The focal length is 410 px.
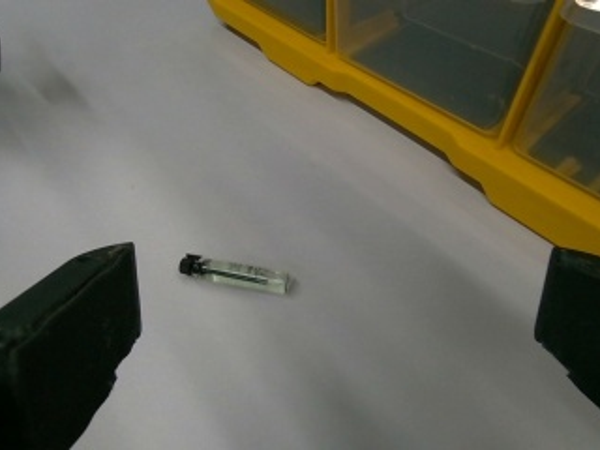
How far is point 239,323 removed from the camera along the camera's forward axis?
180mm

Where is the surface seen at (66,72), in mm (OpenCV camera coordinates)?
(-183, -120, 316)

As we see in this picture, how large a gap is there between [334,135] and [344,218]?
0.06m

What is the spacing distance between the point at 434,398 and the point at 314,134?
6.37 inches

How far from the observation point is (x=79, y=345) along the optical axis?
6.6cm

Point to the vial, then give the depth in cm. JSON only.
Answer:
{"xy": [235, 274], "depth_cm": 18.9}

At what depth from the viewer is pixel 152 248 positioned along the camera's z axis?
0.21 meters

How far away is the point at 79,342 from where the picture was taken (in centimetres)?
6.6

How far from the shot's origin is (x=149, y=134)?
0.26 meters

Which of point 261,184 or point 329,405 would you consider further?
point 261,184

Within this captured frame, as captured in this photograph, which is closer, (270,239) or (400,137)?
(270,239)

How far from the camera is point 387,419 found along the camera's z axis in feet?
0.50

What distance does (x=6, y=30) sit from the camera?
364mm

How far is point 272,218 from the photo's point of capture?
0.705ft

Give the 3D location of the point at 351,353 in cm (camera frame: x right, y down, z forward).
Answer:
(2.1, 5.3, 16.9)

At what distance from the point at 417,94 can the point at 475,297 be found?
0.11 meters

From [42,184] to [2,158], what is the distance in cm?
4.4

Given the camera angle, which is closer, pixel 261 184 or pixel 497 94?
pixel 497 94
